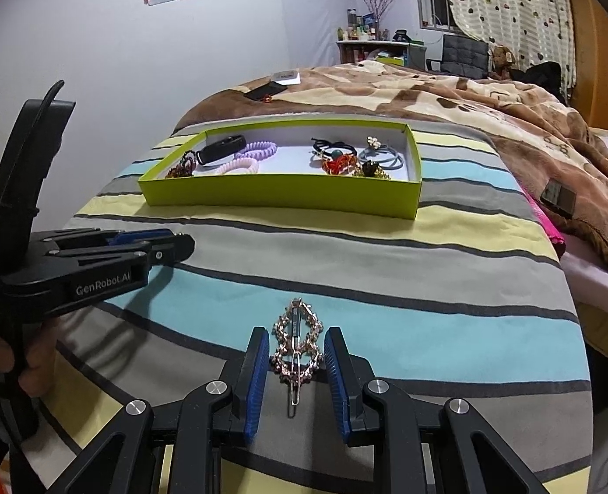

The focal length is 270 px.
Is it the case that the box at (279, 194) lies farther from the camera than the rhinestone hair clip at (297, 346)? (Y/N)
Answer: Y.
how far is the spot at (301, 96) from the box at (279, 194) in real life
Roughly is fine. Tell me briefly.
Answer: Best guess: 0.75m.
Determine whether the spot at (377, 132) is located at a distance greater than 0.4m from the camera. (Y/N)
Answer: N.
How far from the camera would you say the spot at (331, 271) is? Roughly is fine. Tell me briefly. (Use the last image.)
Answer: Estimated at 0.17m.
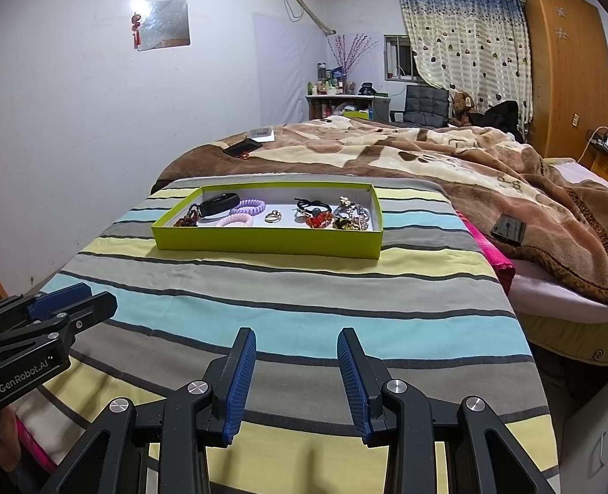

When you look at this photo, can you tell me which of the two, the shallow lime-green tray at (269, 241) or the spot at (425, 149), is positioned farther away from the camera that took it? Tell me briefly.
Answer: The spot at (425, 149), it's more distant.
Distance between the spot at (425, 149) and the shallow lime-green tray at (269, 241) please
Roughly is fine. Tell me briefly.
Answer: Estimated: 1.01m.
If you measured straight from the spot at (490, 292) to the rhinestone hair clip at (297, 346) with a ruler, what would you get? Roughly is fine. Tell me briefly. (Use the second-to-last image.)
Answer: Roughly 0.12m.
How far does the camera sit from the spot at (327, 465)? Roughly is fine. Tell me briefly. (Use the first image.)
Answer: Maybe 0.09m.
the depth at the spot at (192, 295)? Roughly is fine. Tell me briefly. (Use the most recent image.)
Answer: Somewhere near 0.24m.
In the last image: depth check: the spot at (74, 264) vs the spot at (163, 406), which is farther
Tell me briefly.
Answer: The spot at (74, 264) lies farther out.
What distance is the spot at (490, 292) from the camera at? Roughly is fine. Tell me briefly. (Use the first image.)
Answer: About 0.14m.
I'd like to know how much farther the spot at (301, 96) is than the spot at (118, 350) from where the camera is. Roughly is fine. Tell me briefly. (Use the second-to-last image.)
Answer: My estimate is 0.67m.
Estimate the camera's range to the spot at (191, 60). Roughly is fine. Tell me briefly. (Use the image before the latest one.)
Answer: Close to 1.25m.
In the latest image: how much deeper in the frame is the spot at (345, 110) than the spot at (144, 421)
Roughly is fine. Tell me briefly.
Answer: 2.33m more distance.
